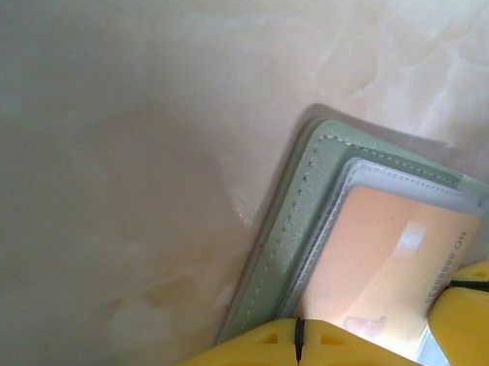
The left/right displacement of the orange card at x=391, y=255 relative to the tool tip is two centimetres to the right.
